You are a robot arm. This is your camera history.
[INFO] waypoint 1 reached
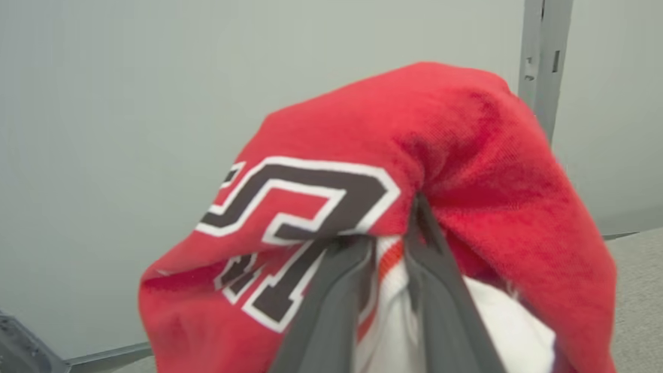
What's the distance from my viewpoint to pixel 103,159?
approximately 0.558 meters

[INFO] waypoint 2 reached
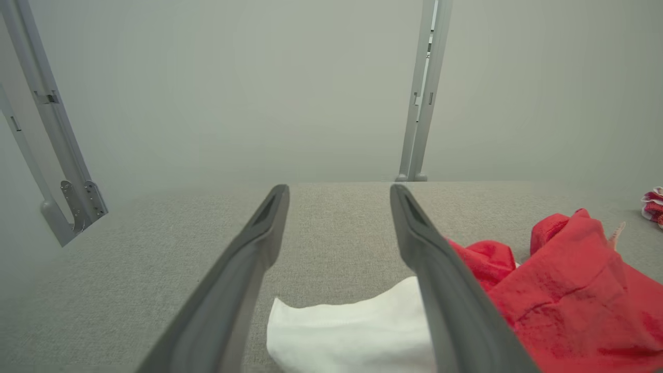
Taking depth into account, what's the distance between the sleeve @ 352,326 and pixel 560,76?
approximately 0.963 meters

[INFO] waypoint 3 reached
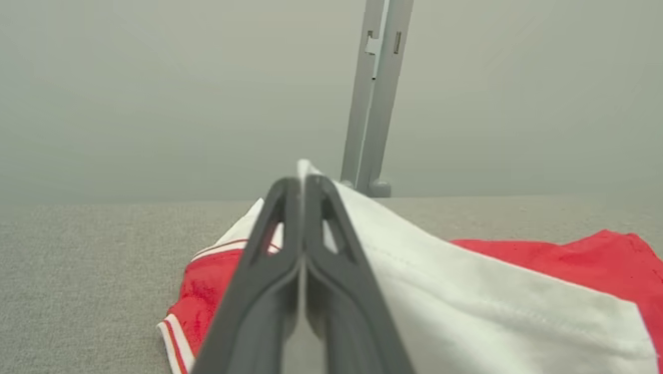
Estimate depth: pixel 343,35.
approximately 0.751 meters

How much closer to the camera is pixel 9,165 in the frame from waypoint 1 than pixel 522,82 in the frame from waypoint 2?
0.179 meters

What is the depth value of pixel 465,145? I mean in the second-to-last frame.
approximately 0.807 meters

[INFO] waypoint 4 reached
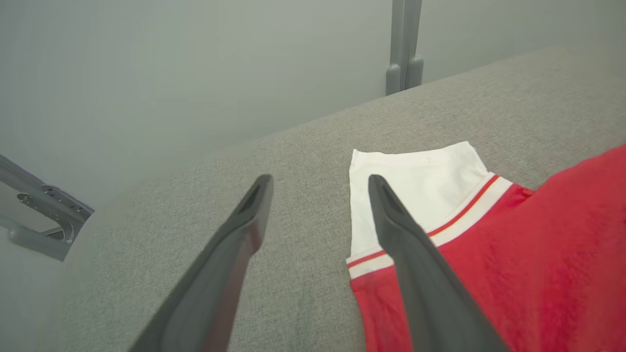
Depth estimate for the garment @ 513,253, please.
approximately 0.163 meters

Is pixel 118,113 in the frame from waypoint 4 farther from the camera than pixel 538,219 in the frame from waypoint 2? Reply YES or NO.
YES

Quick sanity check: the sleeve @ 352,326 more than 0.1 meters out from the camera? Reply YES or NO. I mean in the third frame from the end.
YES

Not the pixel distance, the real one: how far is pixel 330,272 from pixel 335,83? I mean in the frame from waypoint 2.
approximately 0.555 meters

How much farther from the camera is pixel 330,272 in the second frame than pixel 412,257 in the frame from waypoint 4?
0.209 meters

